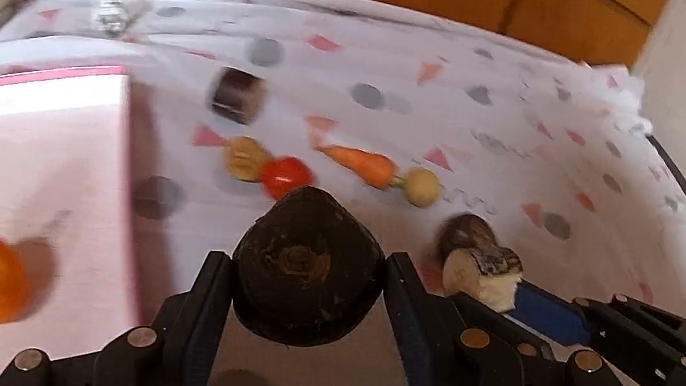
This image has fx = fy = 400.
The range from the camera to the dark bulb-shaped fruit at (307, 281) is 0.103 m.
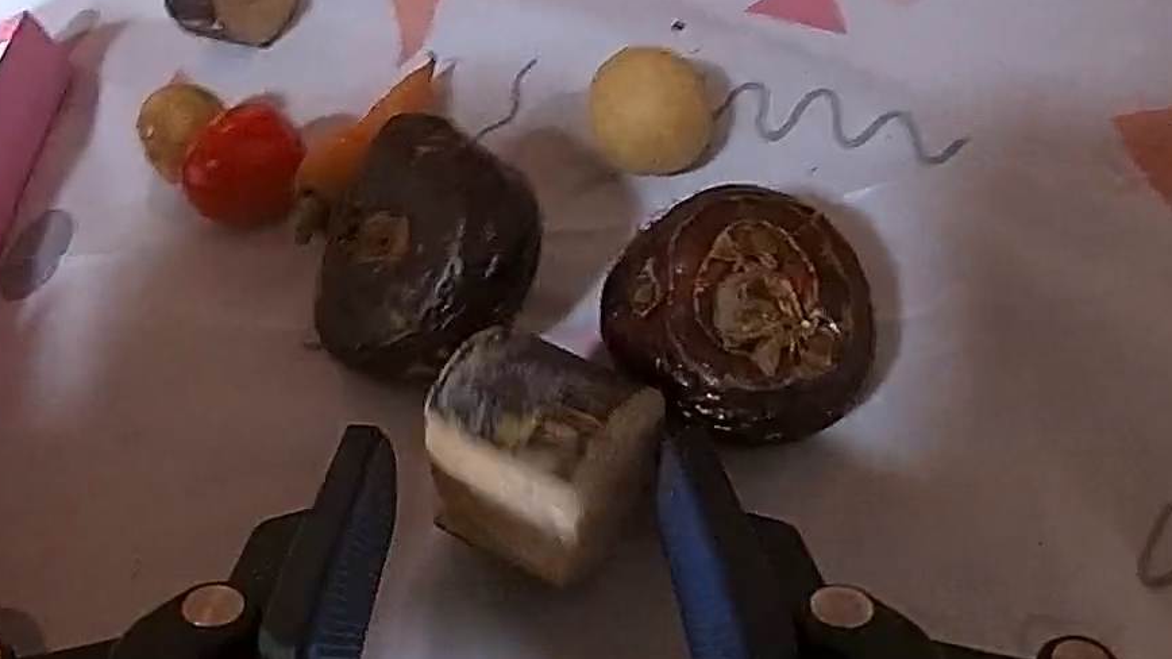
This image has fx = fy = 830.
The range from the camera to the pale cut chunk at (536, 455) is 0.105 m.
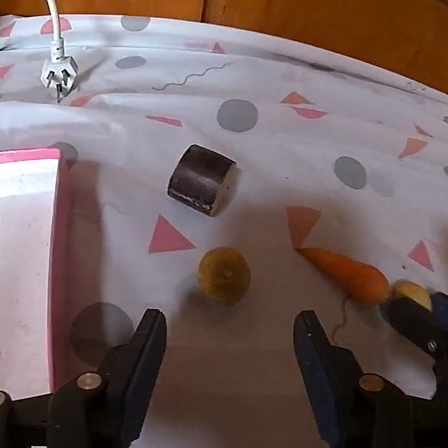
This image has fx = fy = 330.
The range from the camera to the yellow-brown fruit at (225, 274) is 0.151 m.
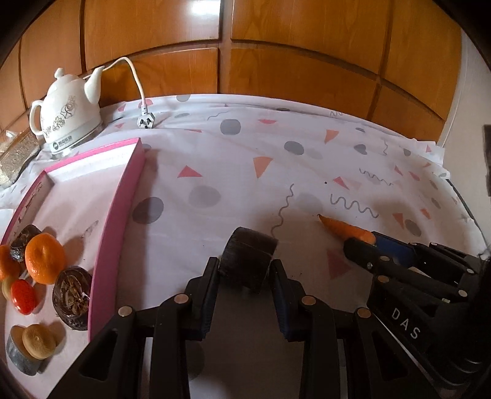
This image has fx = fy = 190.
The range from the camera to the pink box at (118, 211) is 0.121 m.
